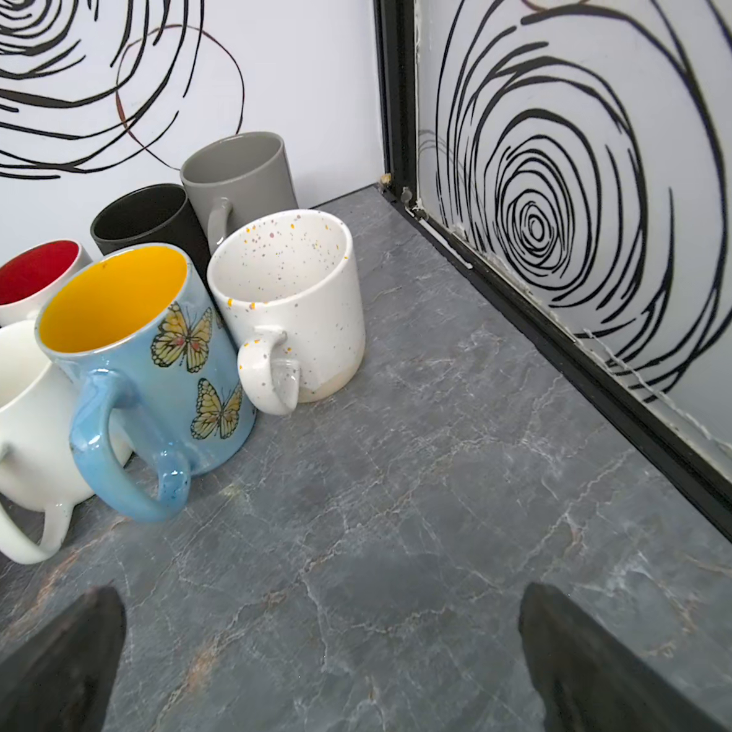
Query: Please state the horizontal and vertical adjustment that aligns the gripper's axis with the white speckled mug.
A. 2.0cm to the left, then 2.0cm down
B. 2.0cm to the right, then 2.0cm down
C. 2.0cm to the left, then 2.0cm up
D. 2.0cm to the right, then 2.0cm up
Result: C.
